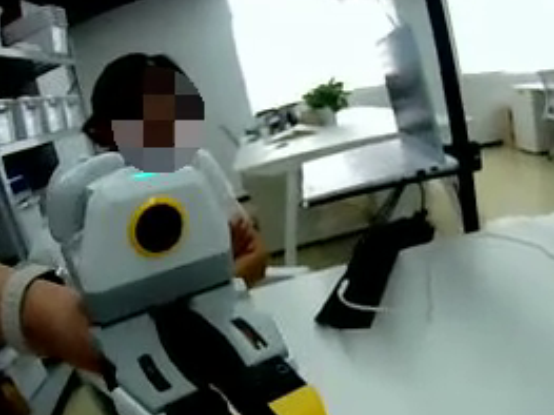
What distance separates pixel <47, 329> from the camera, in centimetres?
24.7 centimetres
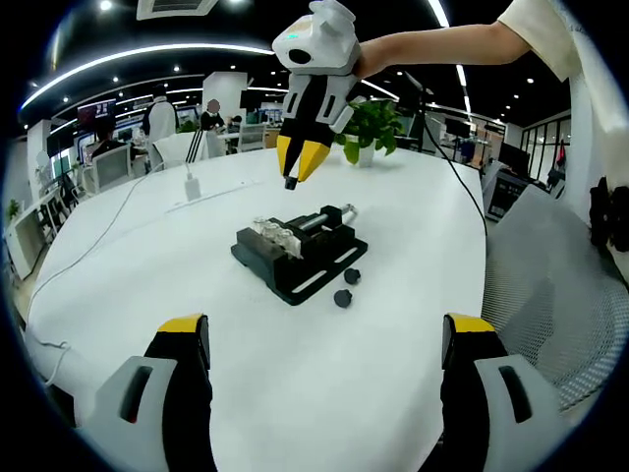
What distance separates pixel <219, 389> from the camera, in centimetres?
11.1 centimetres
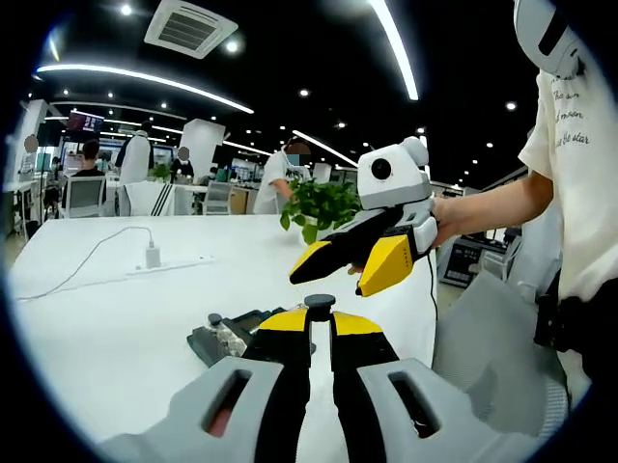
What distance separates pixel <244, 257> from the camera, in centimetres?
60.1 centimetres
